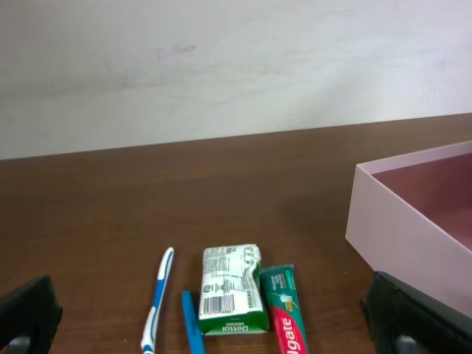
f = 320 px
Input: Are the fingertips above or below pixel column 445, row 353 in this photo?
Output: Above.
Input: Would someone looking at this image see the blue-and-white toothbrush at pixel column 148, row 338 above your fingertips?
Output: No.
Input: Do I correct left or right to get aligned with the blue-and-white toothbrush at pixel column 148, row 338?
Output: Left.
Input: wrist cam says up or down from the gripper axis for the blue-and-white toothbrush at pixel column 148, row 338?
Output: Down.
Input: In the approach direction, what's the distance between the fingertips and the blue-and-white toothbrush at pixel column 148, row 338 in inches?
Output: 4.0 in.
